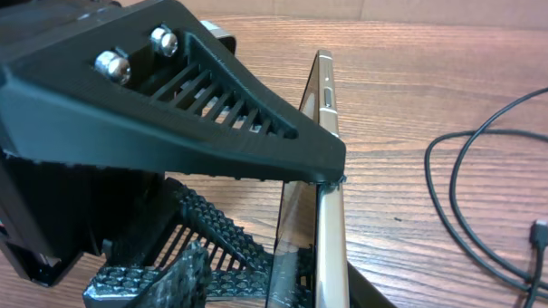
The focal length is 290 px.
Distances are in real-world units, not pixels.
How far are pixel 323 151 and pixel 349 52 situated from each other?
1.340 ft

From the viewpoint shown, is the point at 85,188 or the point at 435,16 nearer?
the point at 85,188

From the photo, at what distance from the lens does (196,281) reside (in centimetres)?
7.3

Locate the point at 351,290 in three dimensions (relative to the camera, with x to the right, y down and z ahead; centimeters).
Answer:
(1.7, 3.0, 6.5)

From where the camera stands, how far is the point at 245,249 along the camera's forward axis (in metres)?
0.137

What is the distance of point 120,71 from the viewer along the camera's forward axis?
0.218 feet

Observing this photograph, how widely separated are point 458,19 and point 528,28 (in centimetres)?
10.4

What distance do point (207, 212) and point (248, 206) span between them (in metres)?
0.156

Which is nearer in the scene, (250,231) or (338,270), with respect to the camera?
(338,270)

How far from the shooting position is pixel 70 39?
0.199ft

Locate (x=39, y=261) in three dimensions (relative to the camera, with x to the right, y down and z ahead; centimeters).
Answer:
(-9.2, 4.2, 11.2)

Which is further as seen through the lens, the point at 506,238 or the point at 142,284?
the point at 506,238

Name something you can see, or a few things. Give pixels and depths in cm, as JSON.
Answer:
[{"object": "phone", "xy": [329, 229], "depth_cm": 6.9}]

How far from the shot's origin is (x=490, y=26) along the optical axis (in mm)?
473

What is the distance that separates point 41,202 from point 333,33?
476 mm

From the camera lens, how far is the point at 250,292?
4.84 inches

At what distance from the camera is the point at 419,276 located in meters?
0.260

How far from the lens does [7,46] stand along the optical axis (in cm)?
5.3
